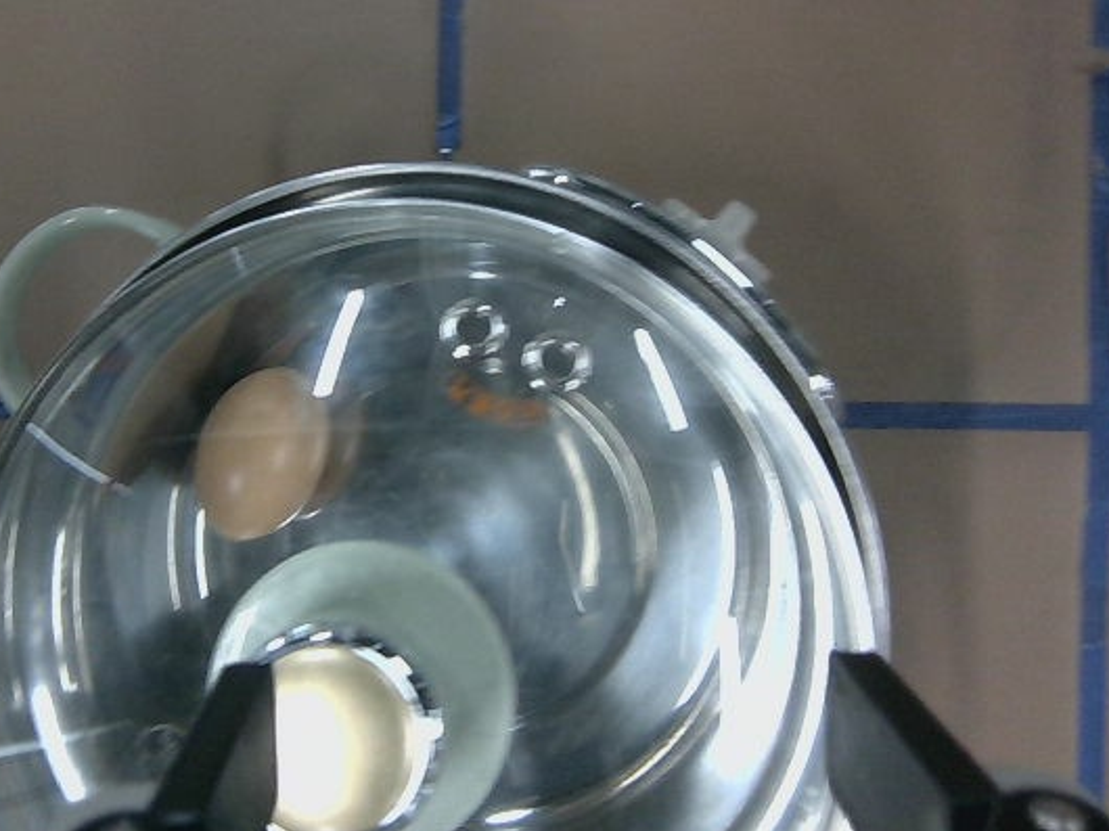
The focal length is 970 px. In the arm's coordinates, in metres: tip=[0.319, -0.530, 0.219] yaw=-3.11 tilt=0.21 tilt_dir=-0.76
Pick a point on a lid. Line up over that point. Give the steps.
Lid: pixel (453, 442)
Where the gripper would land: (586, 525)
Gap right in the image ≈ -0.045 m
Gap up in the image ≈ 0.030 m
Image right, in the arm's axes = (cos(yaw), sin(yaw)) = (cos(-3.11), sin(-3.11)) = (-1.000, -0.032)
Image up, in the arm's axes = (-sin(yaw), cos(yaw)) = (0.032, -1.000)
Move = gap right × image right + gap up × image up = -0.045 × (-1.000, -0.032) + 0.030 × (0.032, -1.000) = (0.046, -0.029) m
New position = tip + move = (0.319, -0.530) + (0.046, -0.029) = (0.365, -0.559) m
Distance to move = √(0.046² + (-0.029)²) = 0.054 m
Already lined up (within 0.02 m)? 0.054 ≥ 0.02, so no
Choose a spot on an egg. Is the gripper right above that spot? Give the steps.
Egg: pixel (262, 453)
Where the gripper would land: (586, 525)
Gap right in the image ≈ -0.103 m
Gap up in the image ≈ 0.029 m
Image right, in the arm's axes = (cos(yaw), sin(yaw)) = (cos(-3.11), sin(-3.11)) = (-1.000, -0.032)
Image up, in the arm's axes = (-sin(yaw), cos(yaw)) = (0.032, -1.000)
Move = gap right × image right + gap up × image up = -0.103 × (-1.000, -0.032) + 0.029 × (0.032, -1.000) = (0.104, -0.026) m
New position = tip + move = (0.319, -0.530) + (0.104, -0.026) = (0.423, -0.556) m
Distance to move = √(0.104² + (-0.026)²) = 0.107 m
Lined up (within 0.02 m)? 0.107 ≥ 0.02, so no
